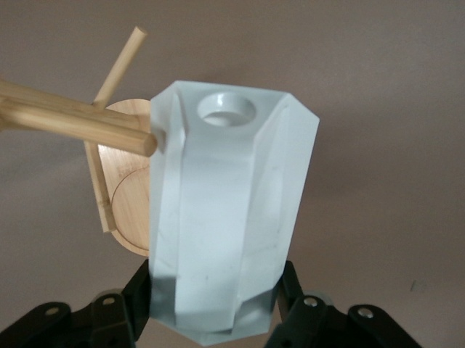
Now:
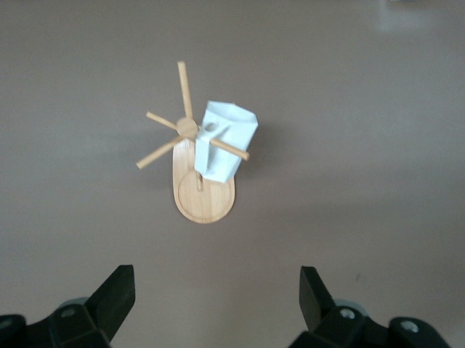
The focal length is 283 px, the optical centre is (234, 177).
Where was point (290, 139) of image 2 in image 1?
hidden
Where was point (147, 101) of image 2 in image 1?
[23, 72]
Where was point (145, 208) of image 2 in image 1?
[67, 249]
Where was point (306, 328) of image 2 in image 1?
on the gripper
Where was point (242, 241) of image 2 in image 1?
hidden
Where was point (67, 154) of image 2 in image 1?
out of view
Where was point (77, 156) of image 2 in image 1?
out of view
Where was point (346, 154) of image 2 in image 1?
[371, 103]
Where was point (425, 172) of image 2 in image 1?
out of view
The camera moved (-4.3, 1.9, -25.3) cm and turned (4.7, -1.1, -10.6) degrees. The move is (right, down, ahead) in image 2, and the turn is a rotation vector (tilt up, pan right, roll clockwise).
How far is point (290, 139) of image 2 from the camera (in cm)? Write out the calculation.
Same point in image 1: hidden, so can't triangulate
Depth ≈ 65.1 cm
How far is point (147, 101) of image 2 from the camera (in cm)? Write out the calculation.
Same point in image 1: (23, 72)
Lens distortion: small
With the camera's turn undone = (23, 72) rotated by (-4.7, 1.1, 10.6) degrees = (57, 64)
Shift in x = 57 - 147 = -90 px
Pixels from centre = 57 - 234 = -177 px
Depth = (focal length * move right - pixels from centre * move ahead) / shift = (283 * (-4.3) - (-177) * (-25.3)) / (-90) = (-1216.9 - 4478.1) / (-90) = -5695 / (-90) = 63.3 cm
